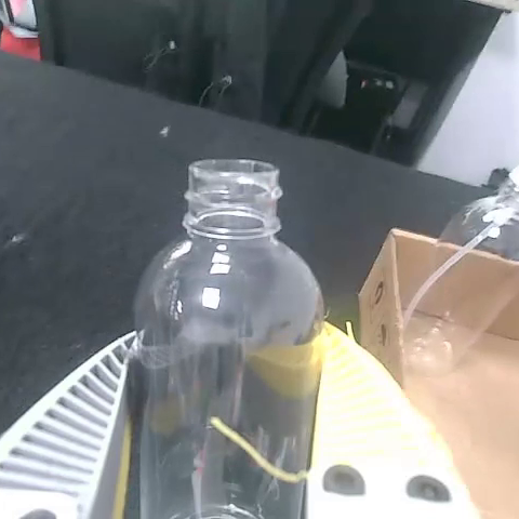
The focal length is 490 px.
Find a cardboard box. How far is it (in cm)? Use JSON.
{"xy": [501, 410], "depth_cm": 27.3}
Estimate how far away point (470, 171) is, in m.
1.544
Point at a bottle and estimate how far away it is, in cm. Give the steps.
Pixel: (229, 302)
Endpoints: (137, 339), (313, 339)
Apparent size = 313 - 137 = 176 px
Real size ≈ 3.9 cm
Depth = focal length × real size / apparent size = 490 × 3.9 / 176 = 10.9 cm
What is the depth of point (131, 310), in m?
0.263
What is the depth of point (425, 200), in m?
0.401
